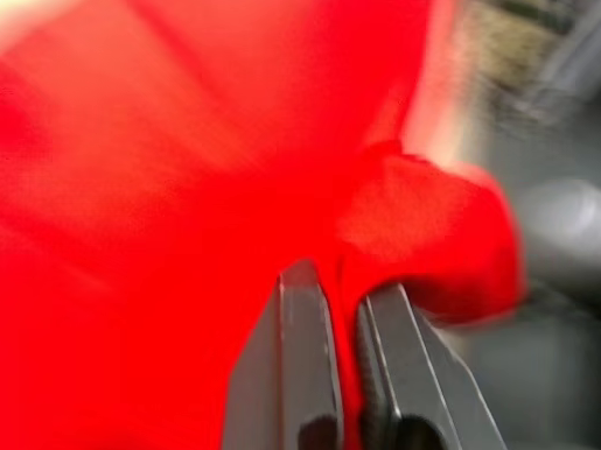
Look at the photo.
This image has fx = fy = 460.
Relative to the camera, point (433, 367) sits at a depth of 6.4 centimetres.
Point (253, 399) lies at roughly 6.2 centimetres from the camera.
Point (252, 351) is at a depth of 6.8 centimetres.
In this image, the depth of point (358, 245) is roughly 8.1 centimetres.
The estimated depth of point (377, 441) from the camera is 6.3 centimetres.
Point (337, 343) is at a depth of 7.1 centimetres.
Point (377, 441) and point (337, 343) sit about 1.5 centimetres from each other.
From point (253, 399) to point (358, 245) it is 3.2 centimetres.
